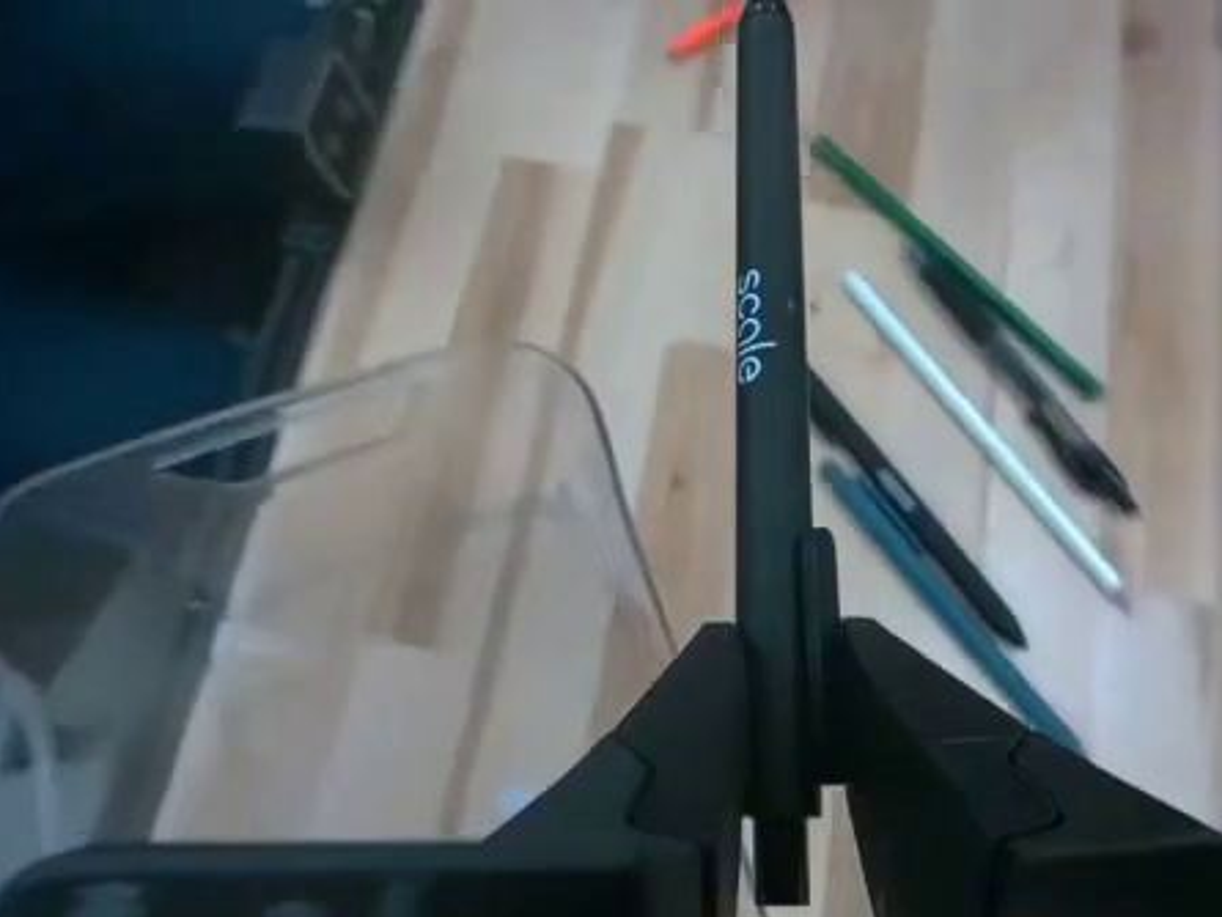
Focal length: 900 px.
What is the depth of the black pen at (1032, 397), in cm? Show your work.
Real span ≈ 13.8 cm
Edges: (909, 246), (1126, 512)
Span in pixels = sqrt((1126 - 909)^2 + (512 - 246)^2) = 343 px
Depth = focal length * real span / span in pixels = 900 * 13.8 / 343 = 36.2 cm
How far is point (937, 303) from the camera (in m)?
0.368
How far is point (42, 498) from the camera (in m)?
0.251
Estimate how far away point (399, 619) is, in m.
0.327
